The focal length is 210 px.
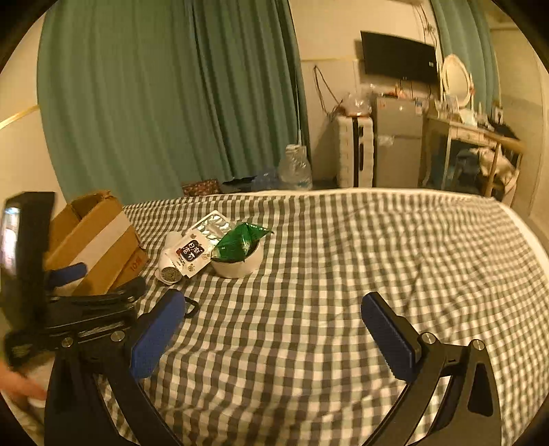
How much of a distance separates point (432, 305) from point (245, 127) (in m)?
1.976

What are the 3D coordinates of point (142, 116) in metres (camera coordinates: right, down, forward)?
(-0.782, -0.670, 0.936)

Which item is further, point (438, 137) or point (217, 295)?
point (438, 137)

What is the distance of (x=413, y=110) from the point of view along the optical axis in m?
1.079

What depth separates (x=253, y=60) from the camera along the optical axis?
141.4 centimetres

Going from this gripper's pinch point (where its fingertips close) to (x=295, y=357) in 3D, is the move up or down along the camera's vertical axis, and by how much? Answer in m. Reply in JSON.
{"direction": "down", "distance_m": 0.089}

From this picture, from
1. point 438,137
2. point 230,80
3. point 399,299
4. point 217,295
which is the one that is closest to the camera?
point 399,299

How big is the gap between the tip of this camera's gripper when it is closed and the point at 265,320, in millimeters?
116

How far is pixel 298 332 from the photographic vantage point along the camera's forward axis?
8.09 inches

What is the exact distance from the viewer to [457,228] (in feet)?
0.863

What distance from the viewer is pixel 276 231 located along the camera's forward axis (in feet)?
1.141

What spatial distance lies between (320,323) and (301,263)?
0.314 feet

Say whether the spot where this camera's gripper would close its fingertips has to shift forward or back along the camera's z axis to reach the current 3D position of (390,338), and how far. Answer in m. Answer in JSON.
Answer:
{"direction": "back", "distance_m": 0.059}

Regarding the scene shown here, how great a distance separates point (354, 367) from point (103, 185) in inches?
44.99

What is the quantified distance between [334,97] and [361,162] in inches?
24.93

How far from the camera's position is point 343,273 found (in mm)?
258

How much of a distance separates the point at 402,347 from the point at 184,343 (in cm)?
23.1

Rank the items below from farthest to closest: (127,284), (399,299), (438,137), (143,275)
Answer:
(438,137)
(143,275)
(399,299)
(127,284)

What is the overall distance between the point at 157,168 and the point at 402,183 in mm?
1735

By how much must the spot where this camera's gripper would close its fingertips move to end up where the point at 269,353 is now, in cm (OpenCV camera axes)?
(-0.7, 8.8, 6.1)

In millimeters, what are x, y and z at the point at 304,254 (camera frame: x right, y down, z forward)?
(42, 34, 299)

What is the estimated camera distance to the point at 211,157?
6.041 ft

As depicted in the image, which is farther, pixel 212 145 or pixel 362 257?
pixel 212 145

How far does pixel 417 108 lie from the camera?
1.066m

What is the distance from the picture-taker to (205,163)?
1.775m

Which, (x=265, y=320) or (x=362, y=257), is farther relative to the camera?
(x=362, y=257)

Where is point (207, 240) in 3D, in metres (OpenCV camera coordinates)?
(-0.097, 0.014, 0.297)
